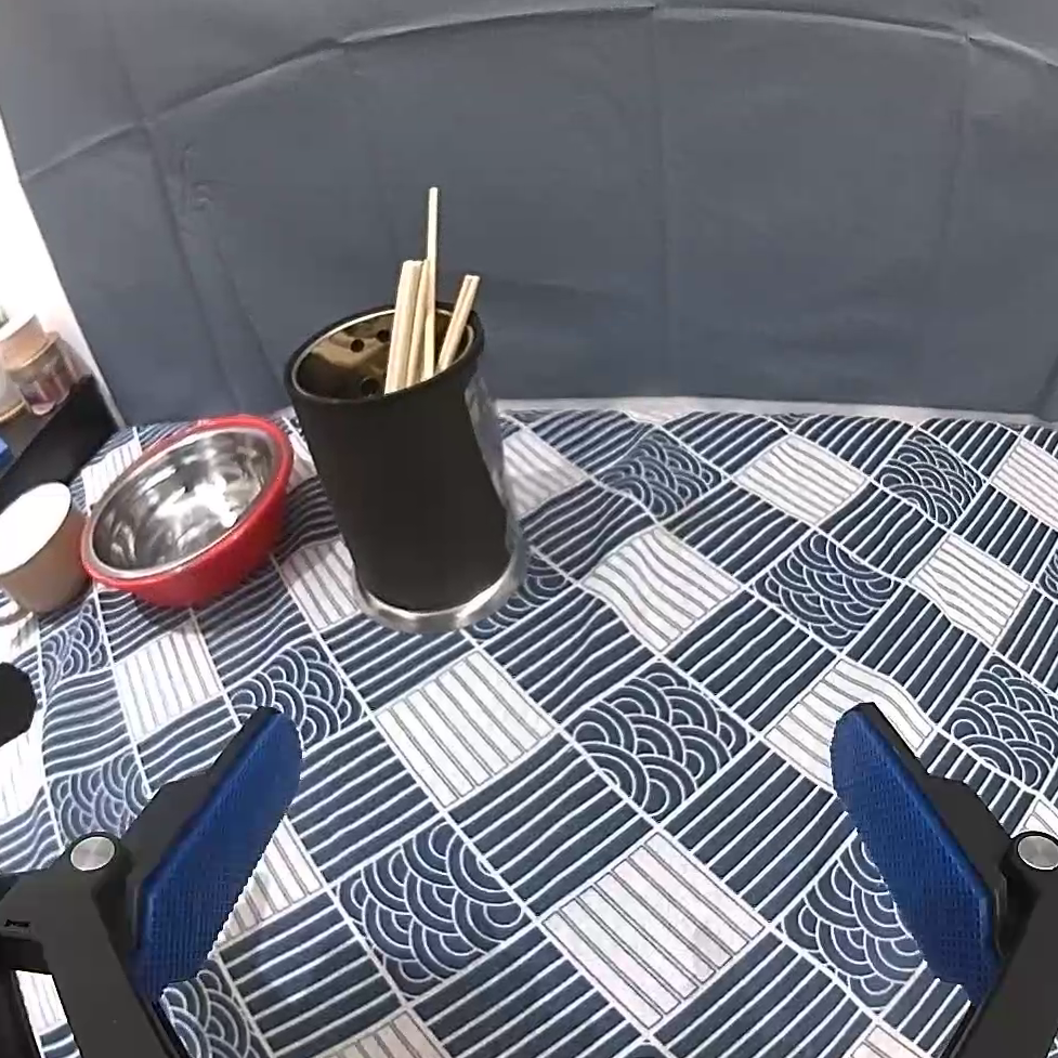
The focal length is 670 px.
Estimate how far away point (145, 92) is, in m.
0.367
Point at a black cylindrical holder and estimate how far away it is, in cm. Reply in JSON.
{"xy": [410, 468], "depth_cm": 32.4}
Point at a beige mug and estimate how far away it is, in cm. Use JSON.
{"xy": [31, 551], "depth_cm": 38.8}
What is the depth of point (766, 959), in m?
0.242
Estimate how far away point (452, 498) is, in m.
0.345
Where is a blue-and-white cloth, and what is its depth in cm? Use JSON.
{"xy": [567, 932], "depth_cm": 26.3}
